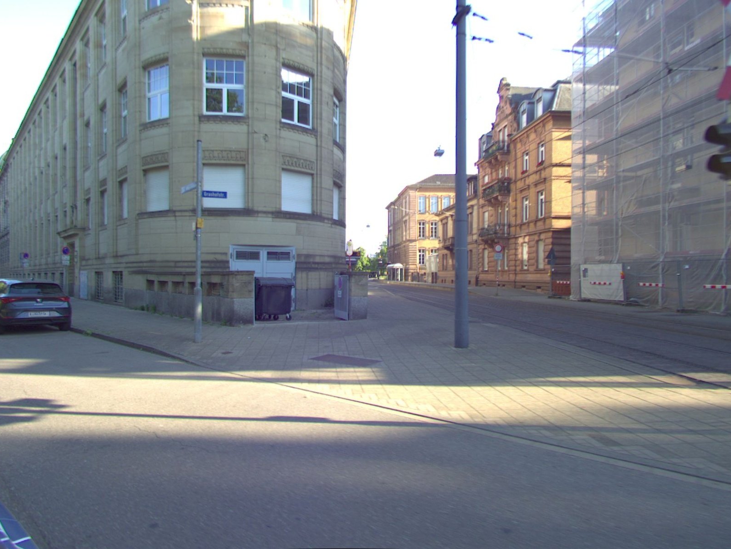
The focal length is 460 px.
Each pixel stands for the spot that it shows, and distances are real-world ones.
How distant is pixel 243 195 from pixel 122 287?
7.01m

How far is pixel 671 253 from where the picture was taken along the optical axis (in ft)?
64.1

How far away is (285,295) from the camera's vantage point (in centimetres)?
1525

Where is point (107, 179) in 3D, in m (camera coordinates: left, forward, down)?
(12.68, 21.83, -4.54)

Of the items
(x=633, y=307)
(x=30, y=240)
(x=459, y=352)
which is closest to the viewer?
(x=459, y=352)

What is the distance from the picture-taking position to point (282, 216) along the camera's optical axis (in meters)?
18.5

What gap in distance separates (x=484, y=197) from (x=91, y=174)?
31.1m

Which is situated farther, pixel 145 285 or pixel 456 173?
pixel 145 285

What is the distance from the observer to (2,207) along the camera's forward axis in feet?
206

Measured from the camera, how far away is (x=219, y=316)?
12.8 metres

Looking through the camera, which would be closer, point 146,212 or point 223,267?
point 223,267

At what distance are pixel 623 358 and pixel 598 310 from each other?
1306cm

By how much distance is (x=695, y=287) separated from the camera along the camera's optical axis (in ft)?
65.9

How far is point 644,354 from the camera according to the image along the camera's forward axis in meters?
8.45

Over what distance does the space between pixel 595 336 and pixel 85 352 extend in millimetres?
11593

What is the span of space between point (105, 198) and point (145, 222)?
23.5 ft

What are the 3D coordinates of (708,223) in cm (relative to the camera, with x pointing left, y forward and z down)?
(-1428, 1965, -208)

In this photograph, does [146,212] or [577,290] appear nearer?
[146,212]

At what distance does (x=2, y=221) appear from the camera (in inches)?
2464

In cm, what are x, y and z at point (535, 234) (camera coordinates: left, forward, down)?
(-1252, 3420, -288)

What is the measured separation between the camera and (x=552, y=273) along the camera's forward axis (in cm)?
2854

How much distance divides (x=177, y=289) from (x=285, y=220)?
16.7 feet

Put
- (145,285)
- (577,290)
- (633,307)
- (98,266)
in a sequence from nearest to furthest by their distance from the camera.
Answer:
(145,285)
(633,307)
(98,266)
(577,290)
